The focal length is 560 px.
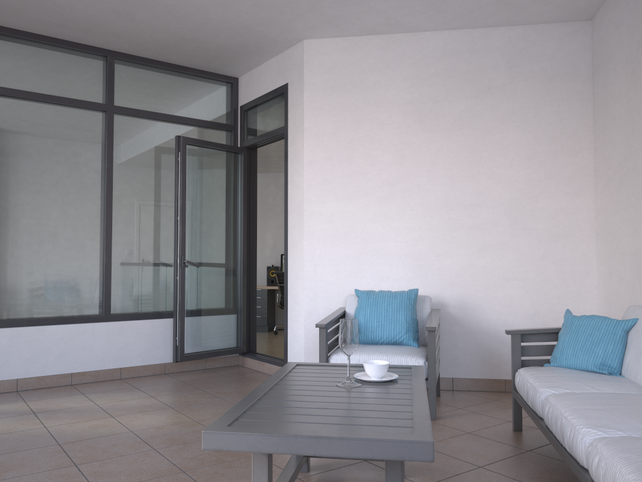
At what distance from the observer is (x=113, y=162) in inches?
193

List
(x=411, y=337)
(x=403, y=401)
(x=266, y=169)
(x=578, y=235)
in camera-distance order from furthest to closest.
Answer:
(x=266, y=169) → (x=578, y=235) → (x=411, y=337) → (x=403, y=401)

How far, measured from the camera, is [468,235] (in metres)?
4.43

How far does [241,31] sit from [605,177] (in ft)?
9.98

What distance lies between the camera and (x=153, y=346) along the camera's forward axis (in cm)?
503

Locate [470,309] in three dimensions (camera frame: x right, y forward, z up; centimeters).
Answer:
(118, 441, -54)

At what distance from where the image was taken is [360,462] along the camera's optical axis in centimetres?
279

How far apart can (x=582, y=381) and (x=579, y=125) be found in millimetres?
2364

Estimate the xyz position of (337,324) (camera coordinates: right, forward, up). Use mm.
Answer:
(137, 4568, -683)

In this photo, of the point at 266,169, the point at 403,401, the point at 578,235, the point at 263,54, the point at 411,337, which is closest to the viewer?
the point at 403,401

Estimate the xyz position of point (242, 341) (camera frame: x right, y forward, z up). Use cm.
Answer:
(-76, 538, -97)

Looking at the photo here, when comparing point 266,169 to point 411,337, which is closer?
point 411,337

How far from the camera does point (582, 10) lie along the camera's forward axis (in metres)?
4.18

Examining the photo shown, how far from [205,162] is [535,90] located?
2925 mm

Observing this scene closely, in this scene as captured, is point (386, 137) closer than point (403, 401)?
No

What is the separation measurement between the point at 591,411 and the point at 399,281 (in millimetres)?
2360

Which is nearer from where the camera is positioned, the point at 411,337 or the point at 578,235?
the point at 411,337

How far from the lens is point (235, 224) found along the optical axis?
17.8ft

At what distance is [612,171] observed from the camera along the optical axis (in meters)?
3.93

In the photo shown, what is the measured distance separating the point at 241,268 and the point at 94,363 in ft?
5.08

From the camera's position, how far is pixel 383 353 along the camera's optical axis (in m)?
3.71

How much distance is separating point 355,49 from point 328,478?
3.40m

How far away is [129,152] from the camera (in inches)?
198
